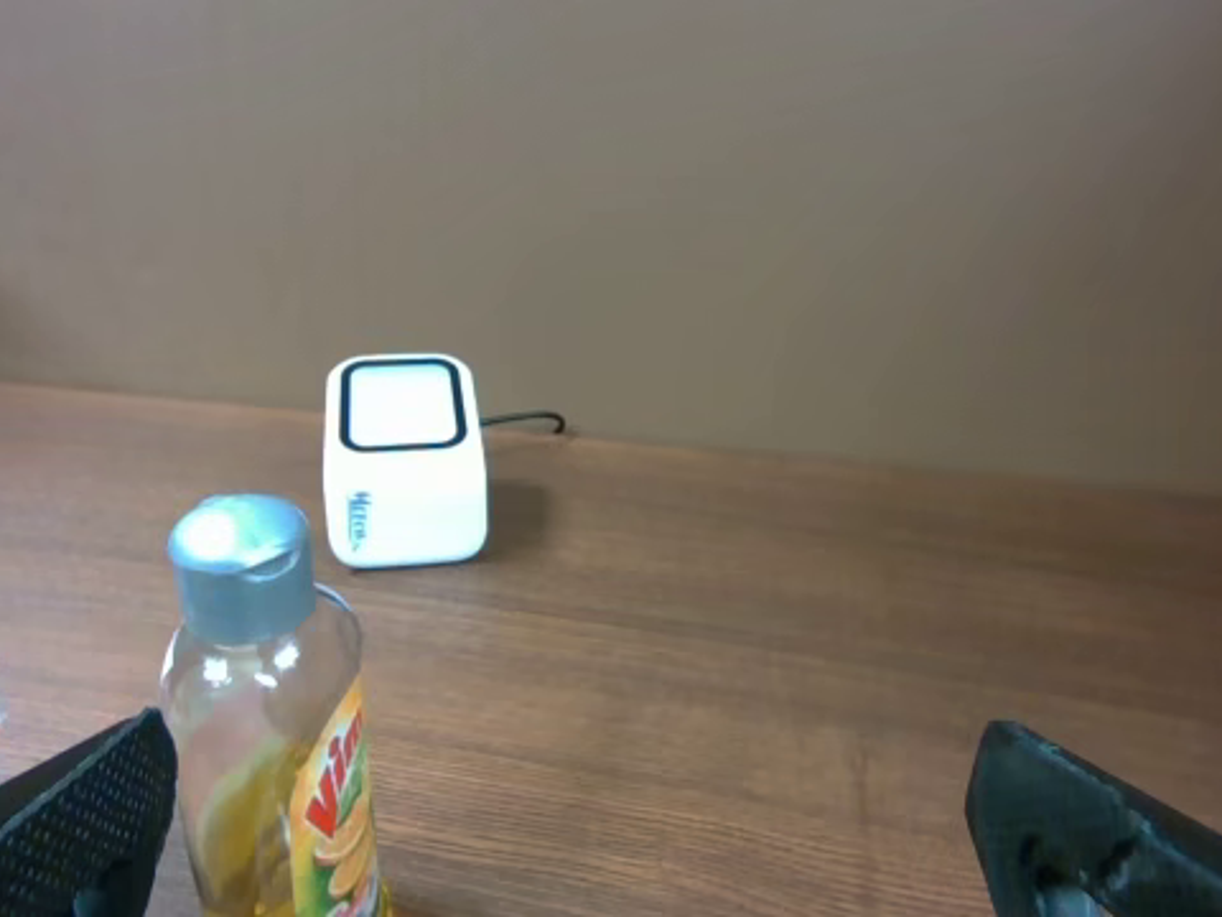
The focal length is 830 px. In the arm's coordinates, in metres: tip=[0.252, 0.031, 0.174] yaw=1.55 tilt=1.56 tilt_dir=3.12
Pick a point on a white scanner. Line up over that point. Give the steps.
White scanner: pixel (408, 485)
Going straight down, the gripper lands: below the picture
Gap right in the picture ≈ -0.086 m
Gap up in the picture ≈ 0.332 m
Picture right, in the arm's axes = (cos(yaw), sin(yaw)) = (cos(1.55), sin(1.55)) = (0.021, 1.000)
Picture up, in the arm's axes = (-sin(yaw), cos(yaw)) = (-1.000, 0.021)
Move = gap right × picture right + gap up × picture up = -0.086 × (0.021, 1.000) + 0.332 × (-1.000, 0.021) = (-0.334, -0.079) m
New position = tip + move = (0.252, 0.031) + (-0.334, -0.079) = (-0.082, -0.048) m
Length of the move = √((-0.334)² + (-0.079)²) = 0.343 m
Lined up before the move (within 0.02 m)? 0.343 ≥ 0.02, so no
